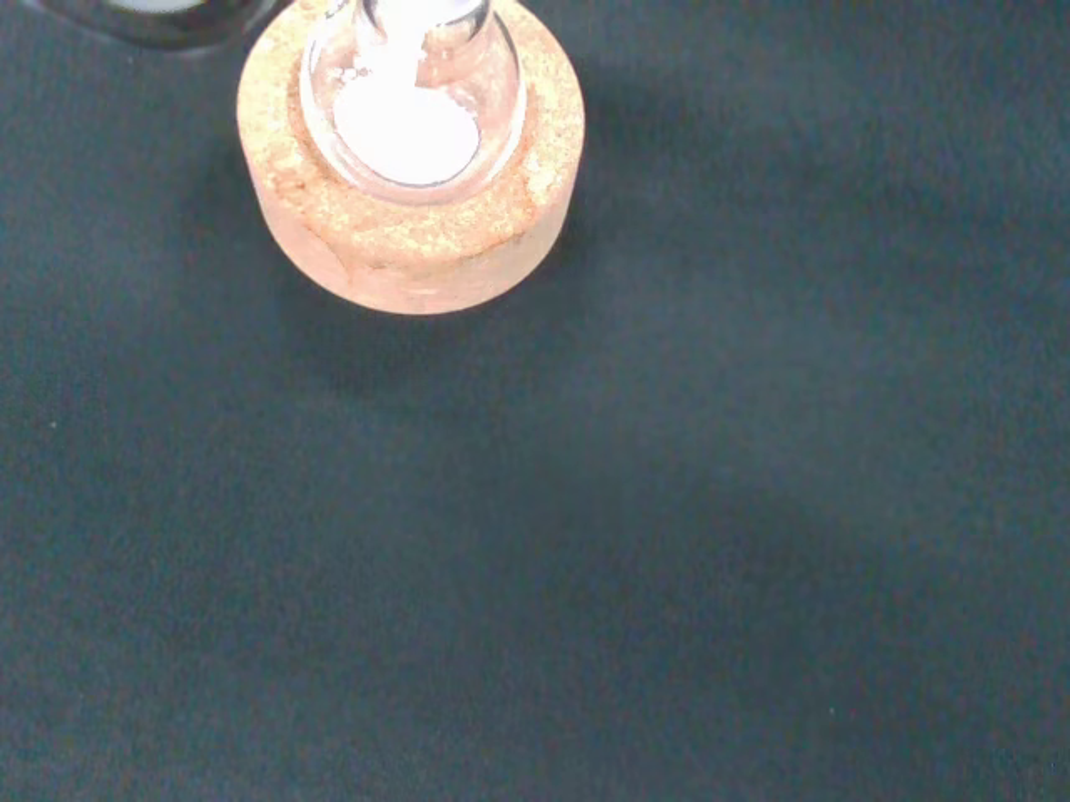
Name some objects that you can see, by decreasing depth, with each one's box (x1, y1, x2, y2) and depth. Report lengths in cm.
round cork stand: [237, 0, 585, 314], 22.1 cm
glass flask: [299, 0, 527, 204], 22.1 cm

